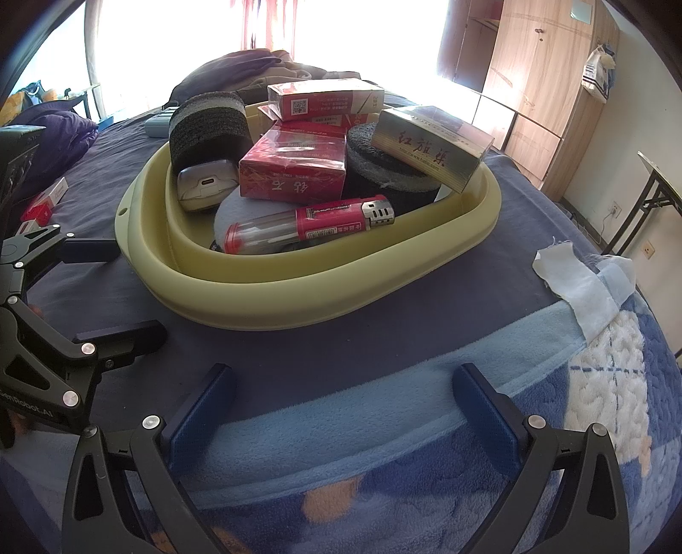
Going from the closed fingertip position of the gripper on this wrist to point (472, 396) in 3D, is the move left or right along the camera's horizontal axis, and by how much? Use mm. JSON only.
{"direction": "right", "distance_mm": 49}

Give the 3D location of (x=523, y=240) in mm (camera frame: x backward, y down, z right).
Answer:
(-185, -38, 145)

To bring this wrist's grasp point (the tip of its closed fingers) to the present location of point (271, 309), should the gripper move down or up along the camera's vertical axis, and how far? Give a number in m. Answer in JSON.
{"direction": "up", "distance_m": 0.027}

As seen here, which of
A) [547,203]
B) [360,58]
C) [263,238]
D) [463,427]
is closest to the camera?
[463,427]

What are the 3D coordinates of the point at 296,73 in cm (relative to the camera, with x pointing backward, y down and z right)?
(-37.0, -39.6, -9.9)

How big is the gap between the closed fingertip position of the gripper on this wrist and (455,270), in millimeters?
85

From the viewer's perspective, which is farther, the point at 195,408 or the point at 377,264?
the point at 377,264

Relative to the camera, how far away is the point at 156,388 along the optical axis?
102 mm

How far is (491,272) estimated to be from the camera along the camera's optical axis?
160 millimetres

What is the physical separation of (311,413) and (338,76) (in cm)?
57.3

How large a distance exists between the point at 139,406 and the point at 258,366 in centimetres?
7.4

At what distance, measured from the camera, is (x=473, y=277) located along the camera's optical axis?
156mm

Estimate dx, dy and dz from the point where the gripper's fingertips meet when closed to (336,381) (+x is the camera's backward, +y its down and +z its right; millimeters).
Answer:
(15, 7, -7)

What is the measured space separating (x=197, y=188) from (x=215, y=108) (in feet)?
0.231

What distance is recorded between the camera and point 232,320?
0.329 ft

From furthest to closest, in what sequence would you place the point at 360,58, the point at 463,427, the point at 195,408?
the point at 360,58 → the point at 463,427 → the point at 195,408

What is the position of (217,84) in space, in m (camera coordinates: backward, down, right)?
(-0.320, -0.356, -0.235)

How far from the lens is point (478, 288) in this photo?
151mm

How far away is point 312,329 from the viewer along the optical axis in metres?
0.130

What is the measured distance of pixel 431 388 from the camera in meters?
0.111

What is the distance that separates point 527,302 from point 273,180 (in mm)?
174

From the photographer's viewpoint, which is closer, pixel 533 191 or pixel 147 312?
pixel 147 312

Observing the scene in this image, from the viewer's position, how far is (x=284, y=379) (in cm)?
11.4

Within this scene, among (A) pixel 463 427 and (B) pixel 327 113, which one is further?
(B) pixel 327 113

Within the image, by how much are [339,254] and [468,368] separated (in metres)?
0.079

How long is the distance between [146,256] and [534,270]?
247 millimetres

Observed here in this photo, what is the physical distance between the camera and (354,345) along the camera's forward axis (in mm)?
126
